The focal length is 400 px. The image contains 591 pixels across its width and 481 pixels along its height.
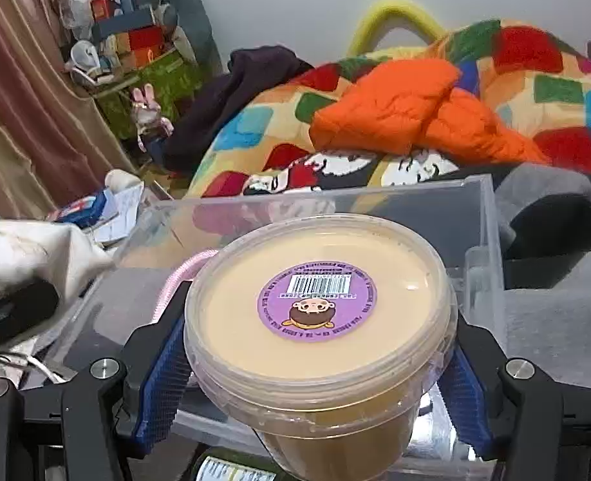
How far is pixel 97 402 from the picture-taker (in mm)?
67

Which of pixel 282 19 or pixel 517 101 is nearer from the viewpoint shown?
pixel 517 101

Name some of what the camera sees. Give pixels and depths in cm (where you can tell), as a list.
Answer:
- pink cord (174, 285)
- clear plastic storage bin (483, 227)
- tan plastic tub (316, 343): 8.6 cm

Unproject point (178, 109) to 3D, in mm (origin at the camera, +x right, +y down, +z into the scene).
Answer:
(-447, -486, 1404)

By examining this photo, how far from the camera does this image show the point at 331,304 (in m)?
0.093

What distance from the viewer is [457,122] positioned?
17.50 inches

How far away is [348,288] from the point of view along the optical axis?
0.096m

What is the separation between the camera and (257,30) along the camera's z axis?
169.5 centimetres

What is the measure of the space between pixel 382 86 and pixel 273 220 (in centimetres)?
30.2

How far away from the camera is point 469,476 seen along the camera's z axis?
0.113 meters

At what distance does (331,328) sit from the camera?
88 millimetres

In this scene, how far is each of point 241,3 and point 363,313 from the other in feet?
6.257

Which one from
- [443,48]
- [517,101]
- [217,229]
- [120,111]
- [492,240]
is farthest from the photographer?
[120,111]

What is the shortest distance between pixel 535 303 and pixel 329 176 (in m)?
0.299

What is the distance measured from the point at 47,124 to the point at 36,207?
391 mm

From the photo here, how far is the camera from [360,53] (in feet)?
5.318

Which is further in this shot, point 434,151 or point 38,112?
point 38,112

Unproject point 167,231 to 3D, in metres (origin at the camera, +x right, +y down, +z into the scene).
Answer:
(-0.106, -0.006, 0.319)
